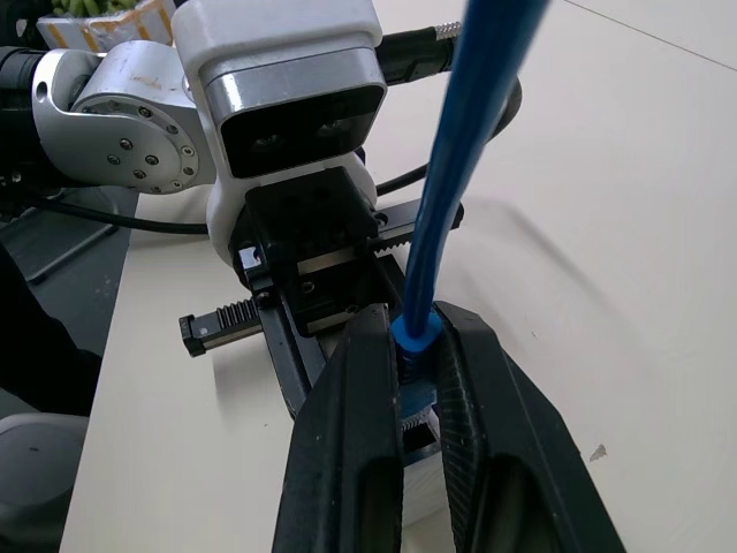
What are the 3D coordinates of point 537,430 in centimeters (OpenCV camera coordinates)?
(2.4, 2.2, 6.4)

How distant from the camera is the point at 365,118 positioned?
11.7 centimetres

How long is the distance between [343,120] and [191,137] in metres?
0.120

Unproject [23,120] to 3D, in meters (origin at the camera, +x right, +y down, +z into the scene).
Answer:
(-0.154, -0.071, 0.204)

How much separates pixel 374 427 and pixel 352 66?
7.9 centimetres

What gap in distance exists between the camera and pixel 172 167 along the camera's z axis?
8.53 inches

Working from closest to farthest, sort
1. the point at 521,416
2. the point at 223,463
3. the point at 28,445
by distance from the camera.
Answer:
the point at 521,416 < the point at 223,463 < the point at 28,445

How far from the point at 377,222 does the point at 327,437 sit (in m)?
0.087

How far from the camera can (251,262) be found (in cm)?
13.8

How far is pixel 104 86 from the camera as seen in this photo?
7.60 inches

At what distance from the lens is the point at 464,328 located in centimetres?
8.0

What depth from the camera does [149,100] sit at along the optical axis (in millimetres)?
192

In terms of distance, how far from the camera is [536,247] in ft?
0.701

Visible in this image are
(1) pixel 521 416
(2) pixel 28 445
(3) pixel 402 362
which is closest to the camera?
(1) pixel 521 416

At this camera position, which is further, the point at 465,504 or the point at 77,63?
the point at 77,63

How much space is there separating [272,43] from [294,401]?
86 millimetres

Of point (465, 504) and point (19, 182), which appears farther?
point (19, 182)

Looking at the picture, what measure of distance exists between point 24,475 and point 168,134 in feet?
0.794

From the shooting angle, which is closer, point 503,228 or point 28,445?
point 503,228

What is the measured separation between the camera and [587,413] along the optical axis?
15.5 cm

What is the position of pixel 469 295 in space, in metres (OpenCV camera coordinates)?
(0.046, 0.008, 0.198)

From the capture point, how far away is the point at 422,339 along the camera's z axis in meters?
0.085

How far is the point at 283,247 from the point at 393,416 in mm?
78
